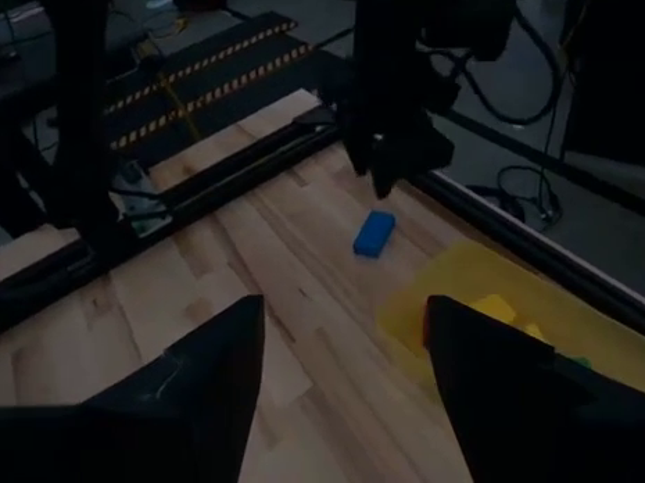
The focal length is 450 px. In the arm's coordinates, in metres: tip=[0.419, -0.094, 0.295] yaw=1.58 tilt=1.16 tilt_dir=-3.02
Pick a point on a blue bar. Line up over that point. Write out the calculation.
Blue bar: at (375, 231)
Going straight down, the gripper lands: below the picture
Offset right in the picture: about -0.003 m
Offset up in the picture: about 0.312 m
Picture right, in the arm's axes = (cos(yaw), sin(yaw)) = (cos(1.58), sin(1.58)) = (-0.009, 1.000)
Picture up, in the arm's axes = (-sin(yaw), cos(yaw)) = (-1.000, -0.009)
Move = offset right * picture right + offset up * picture up = -0.003 * (-0.009, 1.000) + 0.312 * (-1.000, -0.009) = (-0.312, -0.006) m
Goal = tip + move = (0.419, -0.094) + (-0.312, -0.006) = (0.107, -0.100) m
Length of the move = sqrt((-0.312)^2 + (-0.006)^2) = 0.312 m
Lined up before the move (within 0.02 m)? 0.312 >= 0.02, so no
